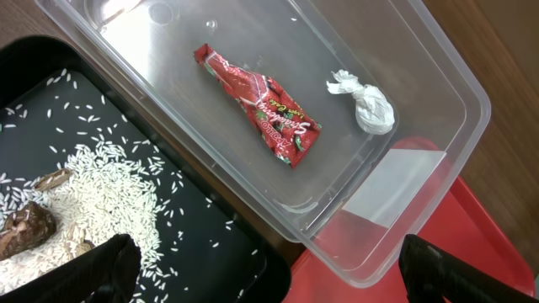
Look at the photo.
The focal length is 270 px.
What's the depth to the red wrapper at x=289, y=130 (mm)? approx. 260mm
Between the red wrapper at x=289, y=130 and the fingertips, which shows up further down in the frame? the fingertips
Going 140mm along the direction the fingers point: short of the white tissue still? yes
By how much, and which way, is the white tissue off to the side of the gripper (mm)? 104mm right
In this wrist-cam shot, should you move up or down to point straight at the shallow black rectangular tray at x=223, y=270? down
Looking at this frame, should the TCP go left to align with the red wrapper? no
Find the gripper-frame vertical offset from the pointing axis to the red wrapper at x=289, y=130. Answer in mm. 23mm down
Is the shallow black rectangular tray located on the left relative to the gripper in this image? yes
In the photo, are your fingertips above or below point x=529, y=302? above
